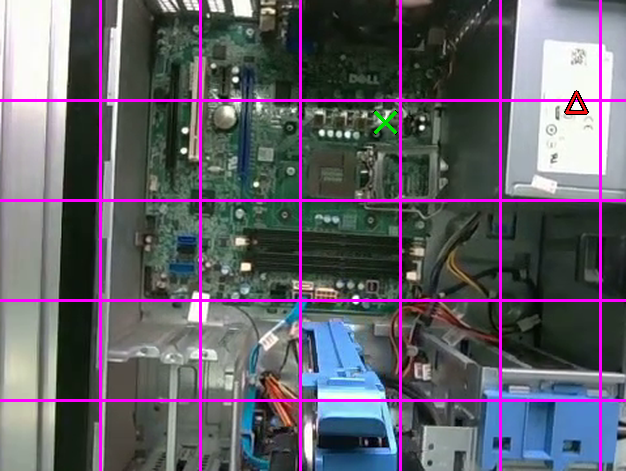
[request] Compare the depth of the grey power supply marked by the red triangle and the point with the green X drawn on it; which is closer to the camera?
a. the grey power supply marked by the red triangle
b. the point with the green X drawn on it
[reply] a.
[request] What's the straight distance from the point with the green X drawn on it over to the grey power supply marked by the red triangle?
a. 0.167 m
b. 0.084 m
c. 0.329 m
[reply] a.
